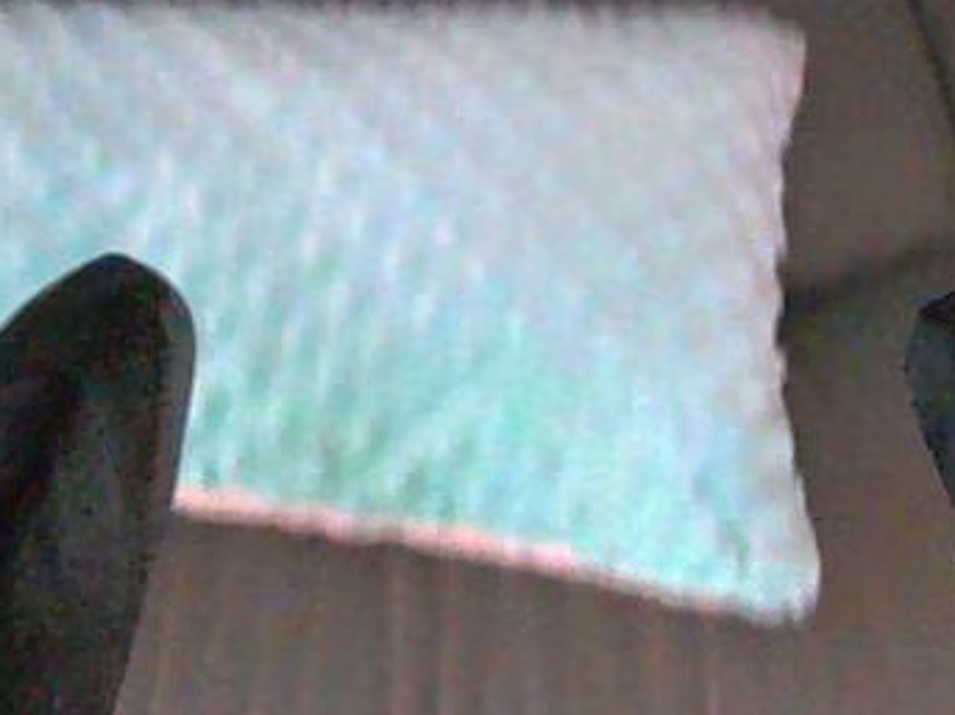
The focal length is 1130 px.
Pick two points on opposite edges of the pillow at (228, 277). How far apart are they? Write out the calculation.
True size ≈ 19.1 cm
Edges: (191, 509), (273, 1)
Apparent size = √((273 − 191)² + (509 − 1)²) = 515 px
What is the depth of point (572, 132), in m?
0.369
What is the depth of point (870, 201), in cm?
46.5
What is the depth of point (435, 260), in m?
0.347
